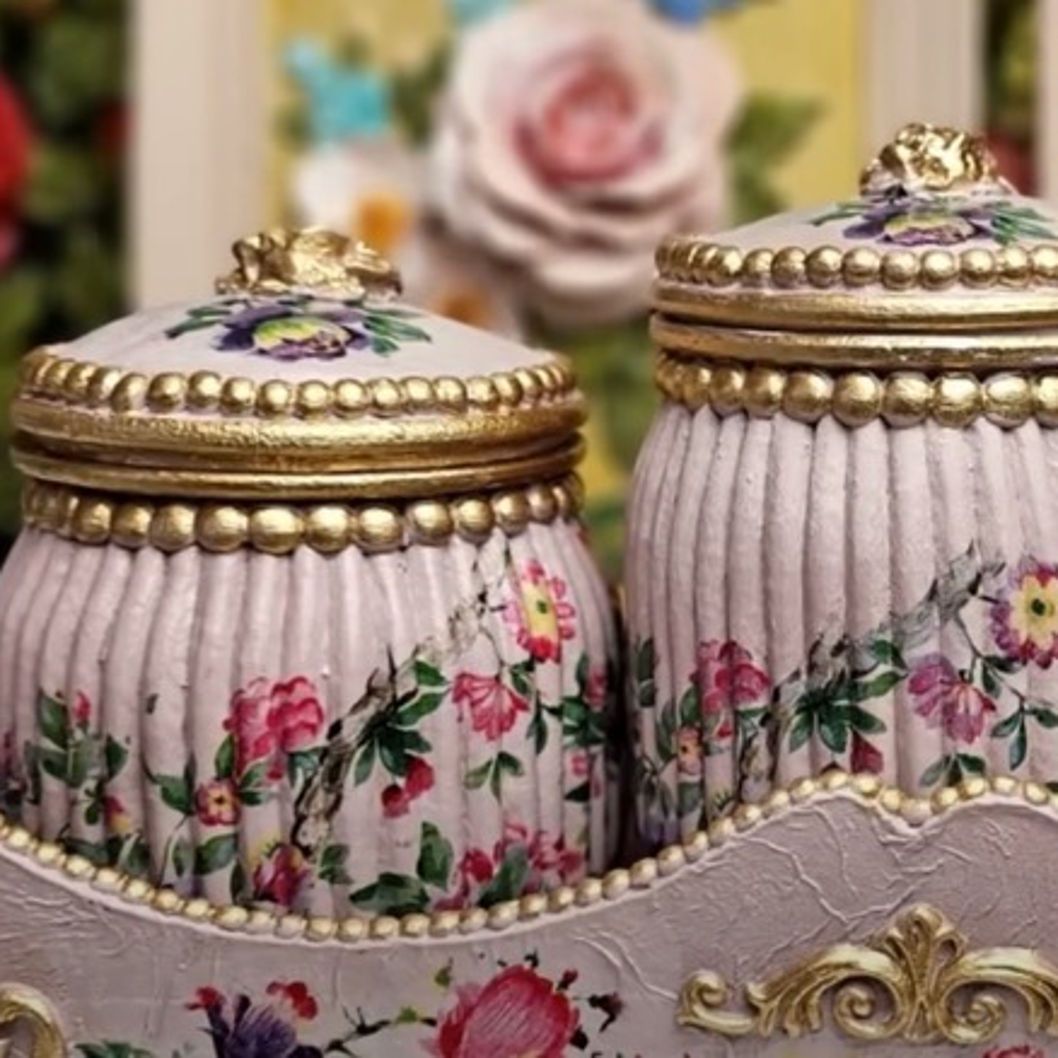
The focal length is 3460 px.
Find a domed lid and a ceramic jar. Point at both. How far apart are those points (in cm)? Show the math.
Domed lid: at (295, 390), depth ≈ 57.9 cm
Ceramic jar: at (923, 510), depth ≈ 58.2 cm
Difference in the image plane ≈ 10.7 cm
Depth difference = 58.2 - 57.9 = 0.3 cm
Distance = √(difference in the image plane² + depth difference²) = √(10.7² + 0.3²) = 10.7 cm
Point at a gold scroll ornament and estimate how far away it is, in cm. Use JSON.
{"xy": [923, 993], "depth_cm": 58.0}
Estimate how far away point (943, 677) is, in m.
0.59
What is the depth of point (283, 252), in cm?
62.3
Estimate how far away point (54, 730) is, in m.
0.59
